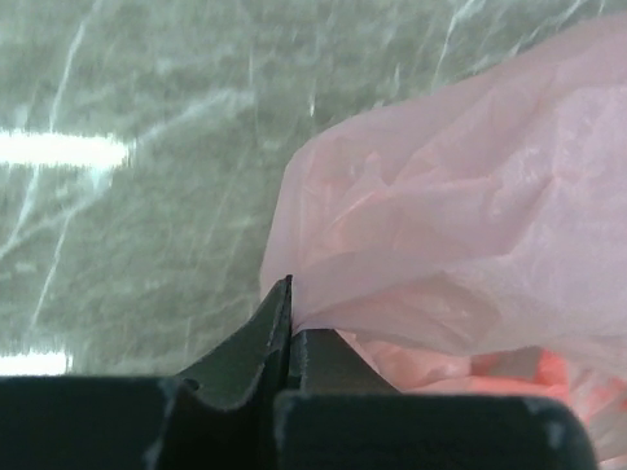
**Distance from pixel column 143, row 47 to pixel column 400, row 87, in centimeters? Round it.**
About 15 centimeters, straight-line.

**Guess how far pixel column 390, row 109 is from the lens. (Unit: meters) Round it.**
Maybe 0.30 meters.

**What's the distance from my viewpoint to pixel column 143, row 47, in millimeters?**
The camera is 259 millimeters from pixel column 143, row 47.

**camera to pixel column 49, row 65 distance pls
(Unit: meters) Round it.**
The camera is 0.25 meters from pixel column 49, row 65.

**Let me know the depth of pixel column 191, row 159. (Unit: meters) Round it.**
Looks like 0.27 meters.

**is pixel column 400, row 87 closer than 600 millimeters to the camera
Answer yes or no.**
yes

